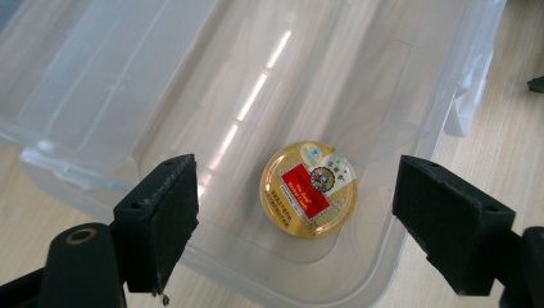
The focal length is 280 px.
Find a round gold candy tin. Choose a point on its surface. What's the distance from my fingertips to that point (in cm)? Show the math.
Where the fingertips would meet: at (295, 172), depth ≈ 11.4 cm
Round gold candy tin: at (308, 182), depth ≈ 20.0 cm
Ahead = object depth − fingertip depth = 20.0 − 11.4 = 8.6 cm
Right of the fingertips ≈ 1.6 cm
Down from the fingertips ≈ 1.3 cm
Distance = √(ahead² + right² + down²) = √(8.6² + 1.6² + 1.3²) = 8.8 cm
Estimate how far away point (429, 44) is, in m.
0.251
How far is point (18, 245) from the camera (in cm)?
22.7
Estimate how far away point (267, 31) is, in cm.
26.1
